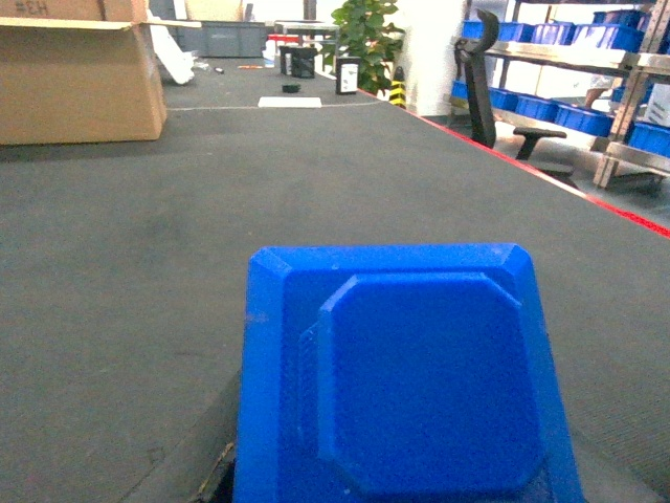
(1) Is the surface at <193, 268> at a shallower depth than the surface at <526, 167>?
Solution: yes
(2) Is the surface at <199, 144> at a shallower depth than the surface at <152, 358>?
Solution: no
(3) Is the surface at <275, 256> at a shallower depth than the surface at <63, 409>?
Solution: yes
(4) Depth of the surface at <108, 471> from the viewer? I need it in m.
Solution: approx. 0.293m
(5) need distance the surface at <193, 268> to the surface at <63, 409>
I need it in m.
Solution: approx. 0.222m
(6) I'd like to know the distance between the surface at <199, 144> and the surface at <526, 167>. I need it in m.
Solution: approx. 0.742m
